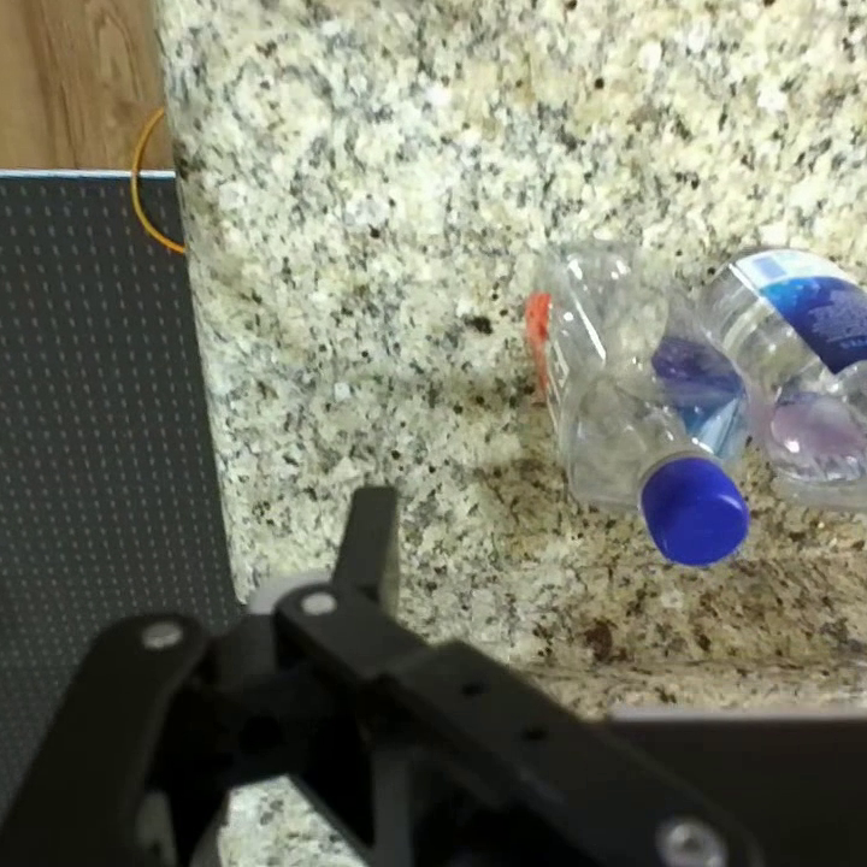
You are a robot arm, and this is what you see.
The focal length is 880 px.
Prompt: To keep the dark blue plastic cap @ (689, 501) in view, which half of the photo should you cover, the left or right?
Response: left

Prompt: If the image is split into two equal columns numbered 0 and 1 from the right, which holds the dark blue plastic cap @ (689, 501), column 1 or column 0?
Response: column 0

